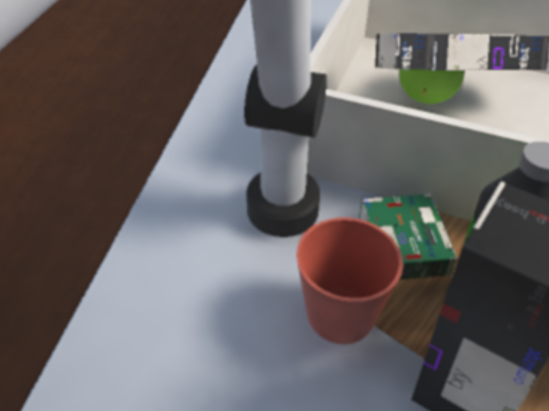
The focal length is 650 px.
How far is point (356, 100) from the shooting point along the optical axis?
0.65 metres

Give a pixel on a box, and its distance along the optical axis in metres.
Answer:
[413,233], 0.659 metres

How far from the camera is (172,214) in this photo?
70.9 centimetres

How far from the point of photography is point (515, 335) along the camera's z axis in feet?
1.47

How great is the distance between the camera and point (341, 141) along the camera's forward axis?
2.282ft

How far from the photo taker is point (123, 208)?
5.011 feet

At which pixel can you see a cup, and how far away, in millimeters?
[346, 272], 631 millimeters

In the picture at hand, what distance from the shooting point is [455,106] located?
832 millimetres

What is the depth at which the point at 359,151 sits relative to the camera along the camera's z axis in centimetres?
69.7
